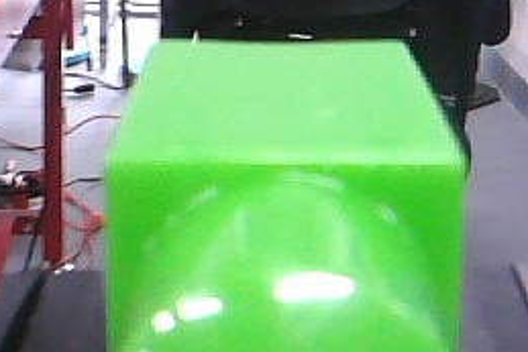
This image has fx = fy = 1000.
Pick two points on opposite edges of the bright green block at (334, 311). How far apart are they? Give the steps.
Actual size ≈ 3.0 cm
Edges: (109, 311), (457, 311)
Apparent size = 457 - 109 = 348 px
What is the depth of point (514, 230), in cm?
237.3
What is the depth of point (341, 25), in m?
2.008
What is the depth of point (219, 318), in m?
0.077
